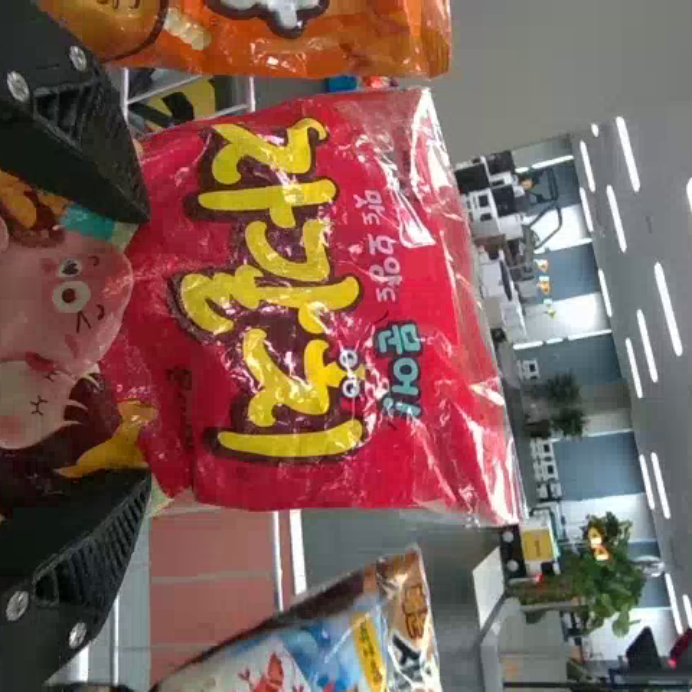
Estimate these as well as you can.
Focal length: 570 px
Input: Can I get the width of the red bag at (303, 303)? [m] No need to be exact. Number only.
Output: 0.11
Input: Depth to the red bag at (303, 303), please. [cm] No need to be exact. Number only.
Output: 16
